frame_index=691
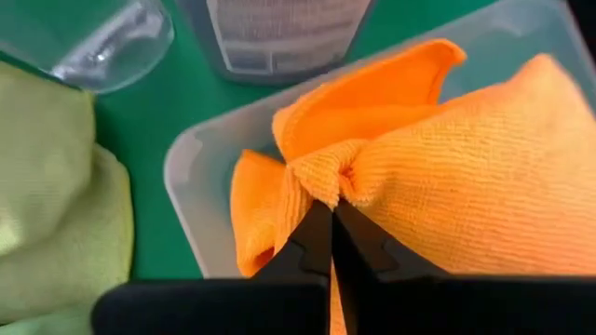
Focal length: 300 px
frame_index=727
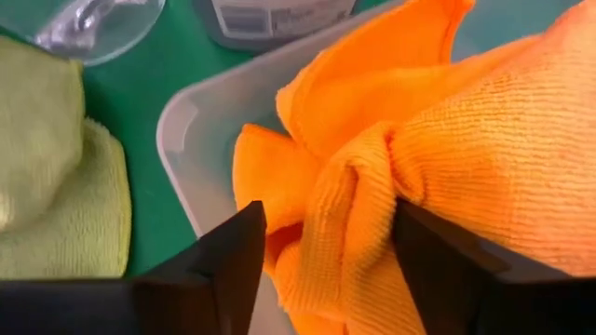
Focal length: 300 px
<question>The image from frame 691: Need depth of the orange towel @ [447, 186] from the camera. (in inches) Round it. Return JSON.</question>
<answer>{"value_in": 4}</answer>
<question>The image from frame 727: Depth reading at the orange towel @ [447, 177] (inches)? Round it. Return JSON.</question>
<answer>{"value_in": 3}</answer>
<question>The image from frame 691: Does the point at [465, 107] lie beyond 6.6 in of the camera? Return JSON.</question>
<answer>{"value": false}</answer>
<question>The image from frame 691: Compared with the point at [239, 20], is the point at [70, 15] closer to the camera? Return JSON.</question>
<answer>{"value": false}</answer>
